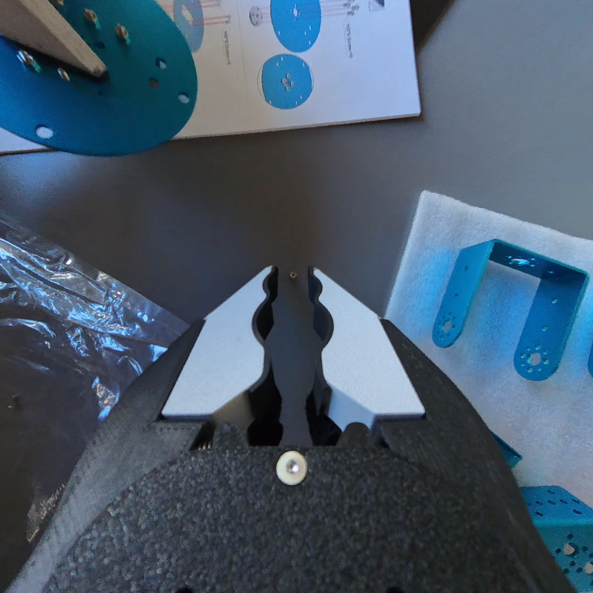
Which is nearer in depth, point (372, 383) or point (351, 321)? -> Point (372, 383) is nearer.
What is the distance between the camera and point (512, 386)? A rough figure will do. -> 16 cm from the camera.
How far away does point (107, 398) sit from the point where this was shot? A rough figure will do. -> It's about 15 cm away.
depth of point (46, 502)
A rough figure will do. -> Point (46, 502) sits about 15 cm away.
